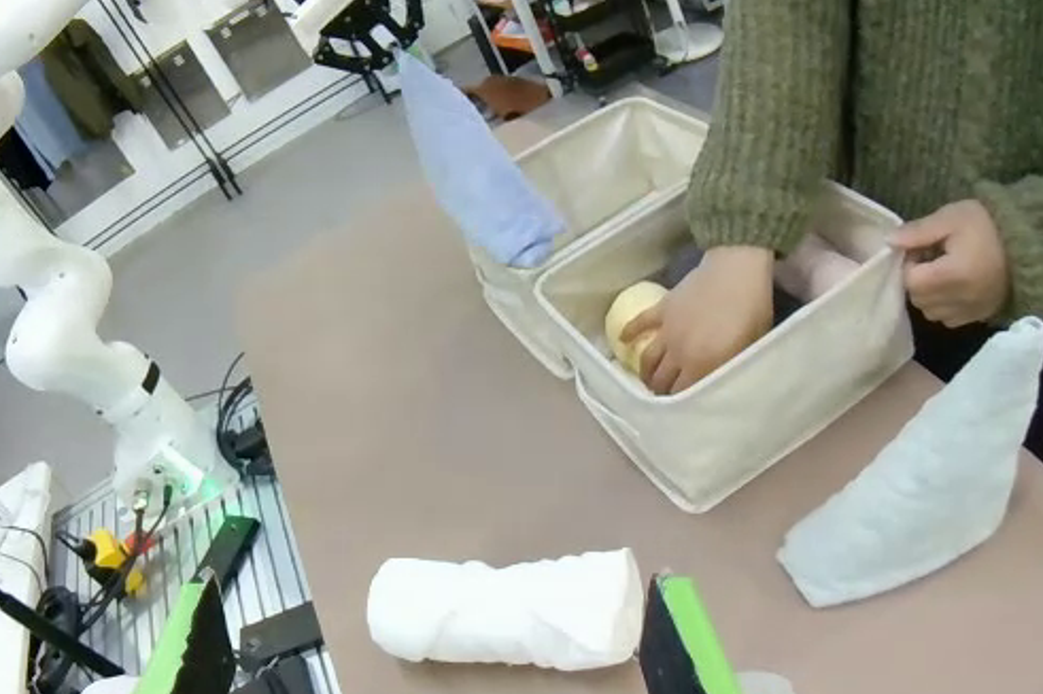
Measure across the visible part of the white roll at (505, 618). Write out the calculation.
Actual size ≈ 7.2 cm
Edges: (504, 569), (507, 663)
Size in the image = √((507 − 504)² + (663 − 569)²) = 94 px
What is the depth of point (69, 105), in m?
3.672
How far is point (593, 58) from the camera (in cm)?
310.3
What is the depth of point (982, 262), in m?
0.433
